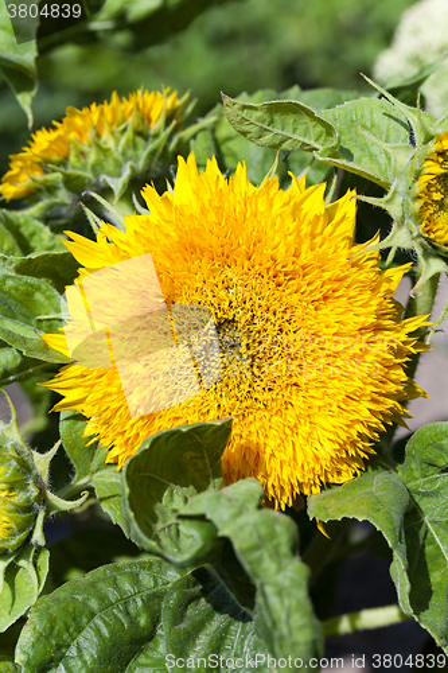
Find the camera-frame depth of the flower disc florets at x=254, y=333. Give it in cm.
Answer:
approx. 35.9 cm
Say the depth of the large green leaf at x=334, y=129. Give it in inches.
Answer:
approx. 14.1 in
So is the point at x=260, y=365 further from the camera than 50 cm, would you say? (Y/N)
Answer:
N
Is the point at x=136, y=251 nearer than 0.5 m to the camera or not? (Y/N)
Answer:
Y
